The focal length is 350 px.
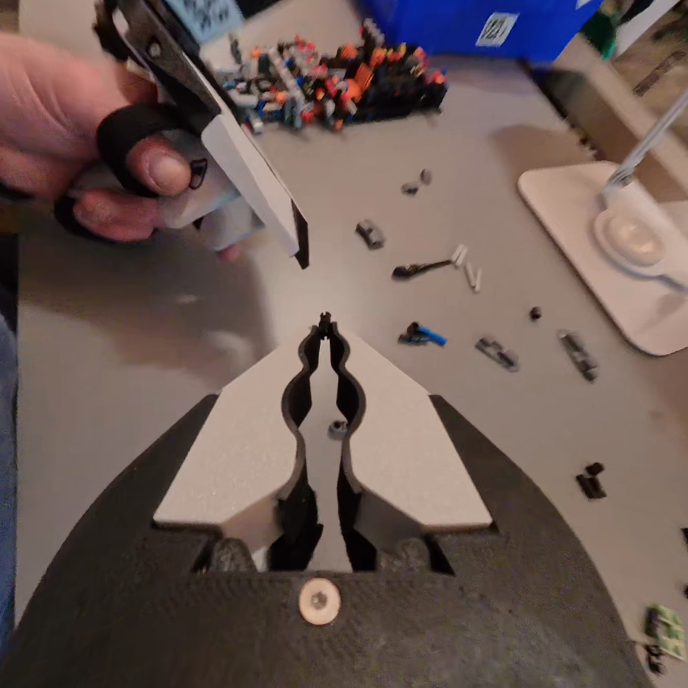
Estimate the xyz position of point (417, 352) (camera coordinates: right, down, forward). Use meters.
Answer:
(0.054, 0.007, 0.268)

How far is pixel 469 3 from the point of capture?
0.431 m

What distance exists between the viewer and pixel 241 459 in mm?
73

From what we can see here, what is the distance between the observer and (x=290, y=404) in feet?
0.309

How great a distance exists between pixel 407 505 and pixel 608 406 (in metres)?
0.296

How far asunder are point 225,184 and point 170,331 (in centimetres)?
10.9

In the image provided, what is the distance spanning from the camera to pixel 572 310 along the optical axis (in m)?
0.327

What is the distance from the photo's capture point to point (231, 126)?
0.513 feet

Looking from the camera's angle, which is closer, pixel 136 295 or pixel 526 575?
pixel 526 575

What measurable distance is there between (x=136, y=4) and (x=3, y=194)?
0.130 m

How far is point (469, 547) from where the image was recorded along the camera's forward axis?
60mm

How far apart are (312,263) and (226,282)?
69 mm

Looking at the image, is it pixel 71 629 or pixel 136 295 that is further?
pixel 136 295

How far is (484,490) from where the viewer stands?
0.230 ft

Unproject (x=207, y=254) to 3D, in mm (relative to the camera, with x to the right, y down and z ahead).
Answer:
(-105, -67, 261)

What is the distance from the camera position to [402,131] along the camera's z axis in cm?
38.9

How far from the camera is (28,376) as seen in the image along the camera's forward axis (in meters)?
0.194

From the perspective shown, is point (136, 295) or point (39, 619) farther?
point (136, 295)

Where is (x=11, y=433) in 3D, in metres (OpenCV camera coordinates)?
(-0.179, 0.048, 0.173)

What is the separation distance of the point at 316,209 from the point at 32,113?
7.53 inches

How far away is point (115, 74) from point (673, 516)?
437mm
